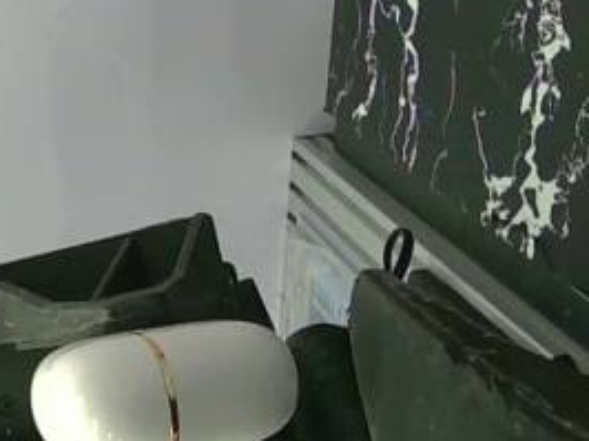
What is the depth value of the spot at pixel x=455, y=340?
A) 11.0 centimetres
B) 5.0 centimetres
A
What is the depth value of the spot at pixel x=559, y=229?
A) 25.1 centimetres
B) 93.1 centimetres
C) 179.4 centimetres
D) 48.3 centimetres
D
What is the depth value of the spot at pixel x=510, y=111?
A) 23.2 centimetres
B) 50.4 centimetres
B
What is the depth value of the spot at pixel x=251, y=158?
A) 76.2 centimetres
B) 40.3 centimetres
A
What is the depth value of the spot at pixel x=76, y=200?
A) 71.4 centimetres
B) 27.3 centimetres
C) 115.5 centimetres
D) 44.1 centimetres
A
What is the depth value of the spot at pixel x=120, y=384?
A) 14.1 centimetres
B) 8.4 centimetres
A
